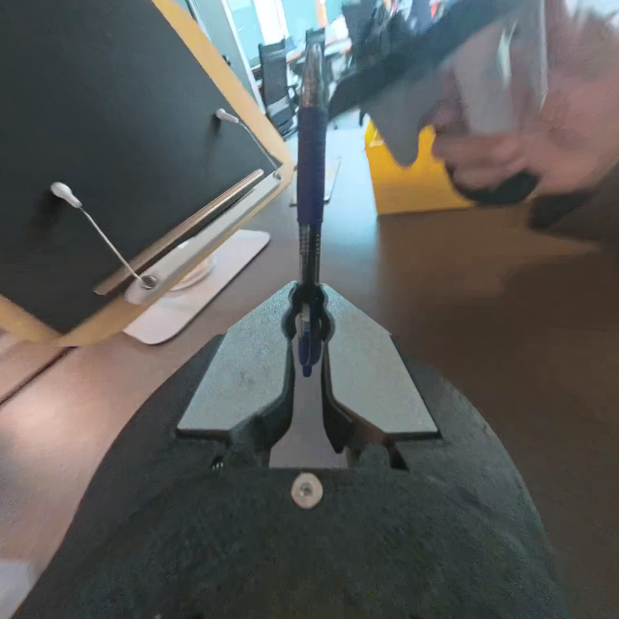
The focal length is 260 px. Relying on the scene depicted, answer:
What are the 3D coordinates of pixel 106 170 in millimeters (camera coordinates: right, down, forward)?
(-169, -115, 216)

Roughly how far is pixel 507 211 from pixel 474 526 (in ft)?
1.200

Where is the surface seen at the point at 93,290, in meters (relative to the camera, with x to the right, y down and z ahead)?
(-0.163, -0.014, 0.197)

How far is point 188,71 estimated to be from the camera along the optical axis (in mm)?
279

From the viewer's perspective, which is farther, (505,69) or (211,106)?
(211,106)

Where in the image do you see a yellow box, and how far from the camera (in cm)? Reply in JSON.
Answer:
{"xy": [402, 191], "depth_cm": 33.0}

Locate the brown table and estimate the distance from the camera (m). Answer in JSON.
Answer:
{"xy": [468, 351], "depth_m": 0.201}

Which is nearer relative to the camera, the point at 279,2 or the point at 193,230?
the point at 193,230

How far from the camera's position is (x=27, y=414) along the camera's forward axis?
26.6 centimetres

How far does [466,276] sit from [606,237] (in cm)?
9.4

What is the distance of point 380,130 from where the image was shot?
0.522ft

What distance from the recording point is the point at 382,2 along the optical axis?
1.486 m

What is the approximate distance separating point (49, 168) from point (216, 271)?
7.46 inches

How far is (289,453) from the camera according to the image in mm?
182

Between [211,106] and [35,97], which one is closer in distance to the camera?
[35,97]

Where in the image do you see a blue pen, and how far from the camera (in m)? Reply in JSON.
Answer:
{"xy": [311, 161], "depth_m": 0.093}

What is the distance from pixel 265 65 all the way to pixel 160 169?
8.618 ft

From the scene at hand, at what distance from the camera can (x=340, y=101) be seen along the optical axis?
13.3 centimetres

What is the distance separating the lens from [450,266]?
267 millimetres

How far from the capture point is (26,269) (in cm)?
17.7
